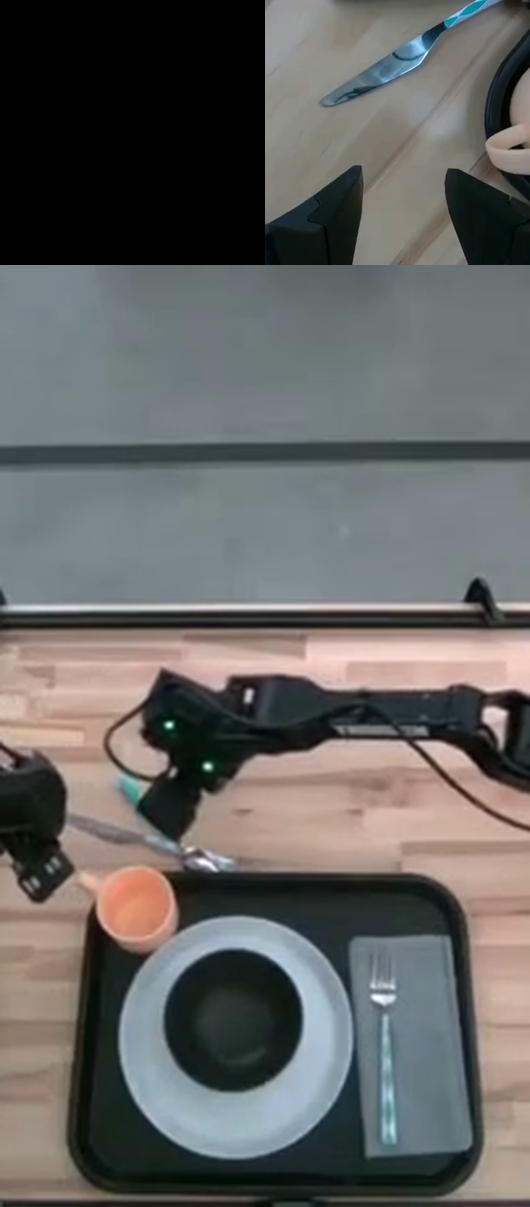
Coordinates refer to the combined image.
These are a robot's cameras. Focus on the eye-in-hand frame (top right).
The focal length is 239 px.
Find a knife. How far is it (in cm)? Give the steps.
Pixel: (380, 70)
Opposite edges: (404, 44), (418, 66)
Size in pixels = √((418 − 404)² + (66 − 44)²) = 26 px
Actual size ≈ 2.0 cm
Depth = focal length × actual size / size in pixels = 239 × 2.0 / 26 = 18.4 cm
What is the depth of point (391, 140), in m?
0.189
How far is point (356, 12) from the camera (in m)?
0.179
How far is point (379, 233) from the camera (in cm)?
19.5
